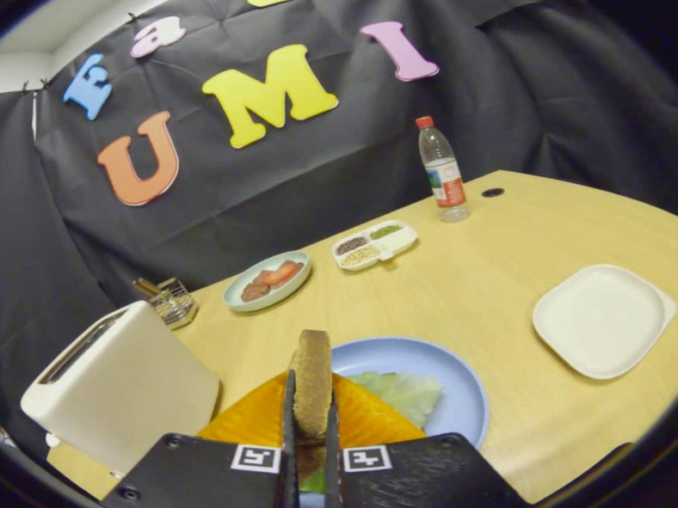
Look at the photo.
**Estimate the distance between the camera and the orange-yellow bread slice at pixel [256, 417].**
Approx. 0.090 meters

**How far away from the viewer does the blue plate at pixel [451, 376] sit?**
Approx. 0.193 meters

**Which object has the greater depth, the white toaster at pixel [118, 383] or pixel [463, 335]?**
Pixel [463, 335]

